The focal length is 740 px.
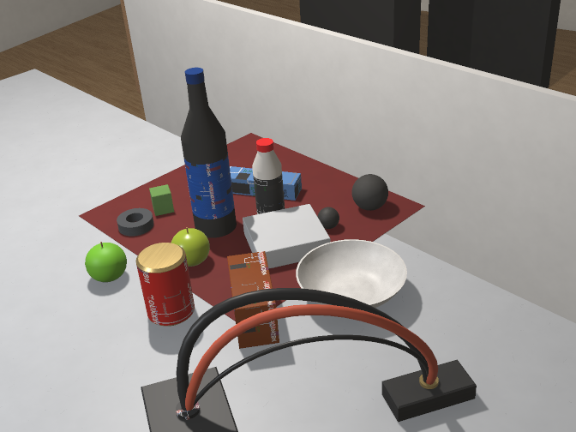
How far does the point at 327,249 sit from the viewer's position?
120.9 cm

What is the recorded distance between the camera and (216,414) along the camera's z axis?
0.85 metres

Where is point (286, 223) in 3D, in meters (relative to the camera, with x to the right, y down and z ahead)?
(-0.002, 0.013, 1.282)

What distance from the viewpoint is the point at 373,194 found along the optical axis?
1322mm

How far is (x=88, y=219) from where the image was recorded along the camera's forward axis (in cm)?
140.1

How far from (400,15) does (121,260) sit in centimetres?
177.8

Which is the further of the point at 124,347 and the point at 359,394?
the point at 124,347

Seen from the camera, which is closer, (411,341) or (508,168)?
(411,341)

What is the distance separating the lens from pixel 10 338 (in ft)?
3.71

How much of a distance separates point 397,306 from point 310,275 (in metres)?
0.14

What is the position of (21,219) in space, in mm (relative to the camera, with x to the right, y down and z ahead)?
(-510, 7, 1417)

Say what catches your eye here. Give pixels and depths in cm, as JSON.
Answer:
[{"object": "box", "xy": [248, 280], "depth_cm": 109.0}, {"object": "ball", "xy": [369, 192], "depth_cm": 132.2}, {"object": "bottle", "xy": [267, 178], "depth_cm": 129.9}]

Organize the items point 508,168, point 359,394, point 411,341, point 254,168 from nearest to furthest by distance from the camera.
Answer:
point 411,341
point 359,394
point 254,168
point 508,168

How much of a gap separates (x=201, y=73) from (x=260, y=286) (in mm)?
362

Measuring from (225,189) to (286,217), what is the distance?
11.9 cm

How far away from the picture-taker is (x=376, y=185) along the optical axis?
4.346 ft

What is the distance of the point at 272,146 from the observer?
1285mm

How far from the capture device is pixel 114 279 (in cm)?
122.1
